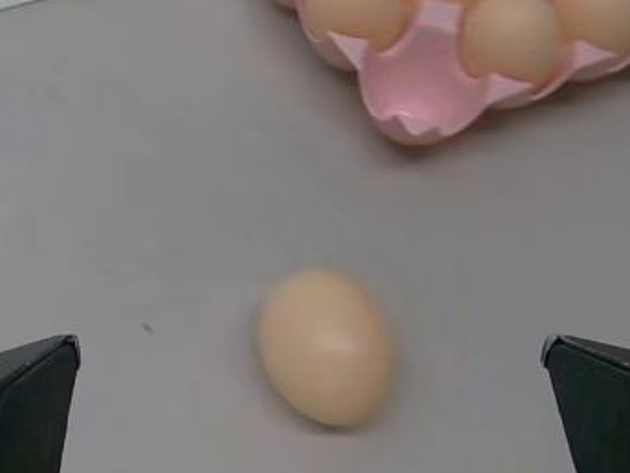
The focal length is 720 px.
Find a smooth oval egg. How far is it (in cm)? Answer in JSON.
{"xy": [510, 37], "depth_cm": 26.9}
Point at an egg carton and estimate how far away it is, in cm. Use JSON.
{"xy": [420, 99], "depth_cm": 28.8}
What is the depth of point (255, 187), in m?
0.266
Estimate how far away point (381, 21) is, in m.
0.278
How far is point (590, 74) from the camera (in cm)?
29.4
